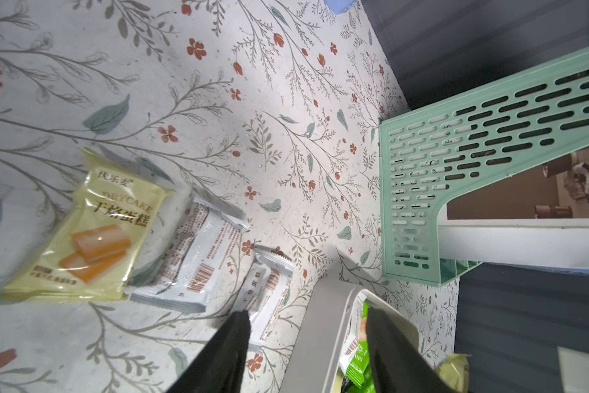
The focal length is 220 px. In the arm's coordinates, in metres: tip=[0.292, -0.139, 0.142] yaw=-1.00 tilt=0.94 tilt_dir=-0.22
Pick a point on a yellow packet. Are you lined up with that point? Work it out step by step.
Yellow packet: pixel (81, 268)
Where the gripper would land if lowered straight down: (207, 280)
Error right in the picture ≈ -0.072 m
Error up in the picture ≈ 0.017 m
Picture right, in the arm's axes = (cos(yaw), sin(yaw)) = (cos(-1.00), sin(-1.00)) = (0.540, -0.841)
Picture up, in the arm's axes = (-sin(yaw), cos(yaw)) = (0.841, 0.540)
Move = error right × picture right + error up × picture up = -0.072 × (0.540, -0.841) + 0.017 × (0.841, 0.540) = (-0.025, 0.070) m
Target = tip + move = (0.292, -0.139) + (-0.025, 0.070) = (0.267, -0.069) m
Length of the move = √((-0.025)² + 0.070²) = 0.074 m
Lined up (within 0.02 m)? 0.074 ≥ 0.02, so no
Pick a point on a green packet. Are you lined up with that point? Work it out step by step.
Green packet: pixel (358, 364)
Where the gripper would land if lowered straight down: (207, 280)
Error right in the picture ≈ 0.176 m
Error up in the picture ≈ -0.116 m
Picture right, in the arm's axes = (cos(yaw), sin(yaw)) = (cos(-1.00), sin(-1.00)) = (0.540, -0.841)
Picture up, in the arm's axes = (-sin(yaw), cos(yaw)) = (0.841, 0.540)
Move = error right × picture right + error up × picture up = 0.176 × (0.540, -0.841) + (-0.116) × (0.841, 0.540) = (-0.003, -0.211) m
Target = tip + move = (0.292, -0.139) + (-0.003, -0.211) = (0.289, -0.350) m
Length of the move = √((-0.003)² + (-0.211)²) = 0.211 m
Lined up (within 0.02 m)? 0.211 ≥ 0.02, so no
